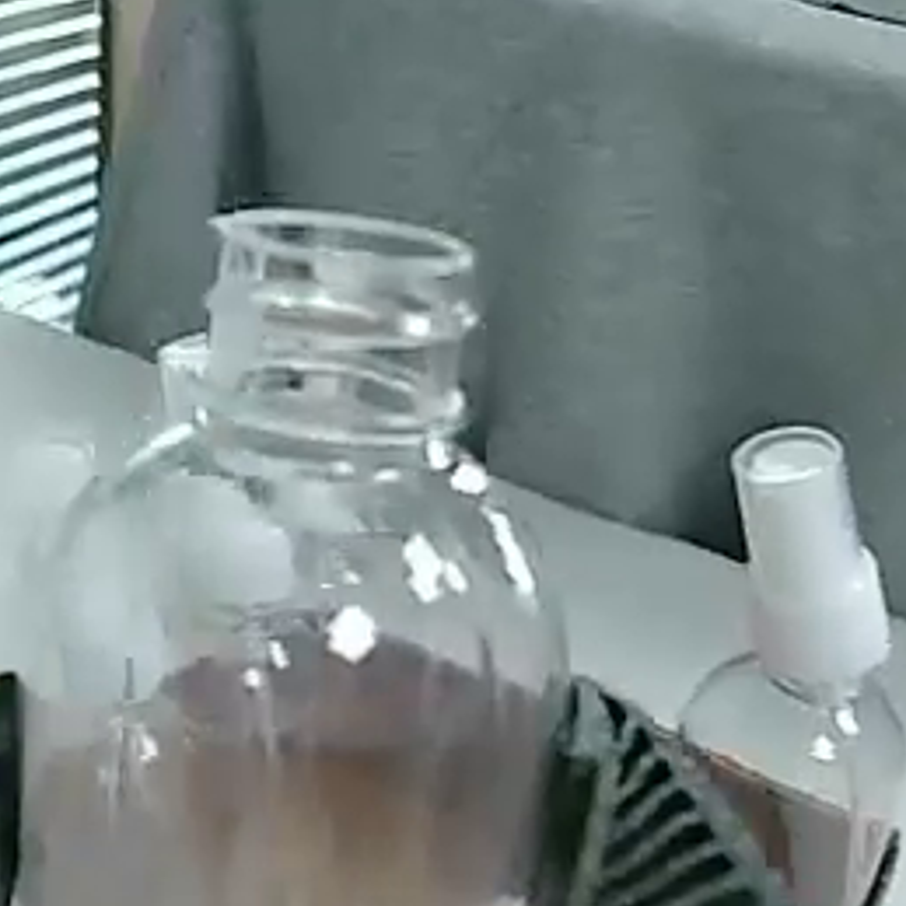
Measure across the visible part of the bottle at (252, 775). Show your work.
True span ≈ 4.2 cm
Opposite edges: (30, 750), (538, 809)
Apparent span = √((538 - 30)² + (809 - 750)²) = 511 px
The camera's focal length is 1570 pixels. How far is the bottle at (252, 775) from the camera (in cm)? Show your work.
Distance = focal length · true span / apparent span = 1570 · 4.2 / 511 = 12.9 cm
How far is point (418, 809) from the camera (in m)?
0.125
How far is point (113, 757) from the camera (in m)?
0.126
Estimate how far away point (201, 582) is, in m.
0.122
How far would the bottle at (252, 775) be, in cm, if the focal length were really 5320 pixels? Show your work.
Distance = focal length · true span / apparent span = 5320 · 4.2 / 511 = 43.7 cm
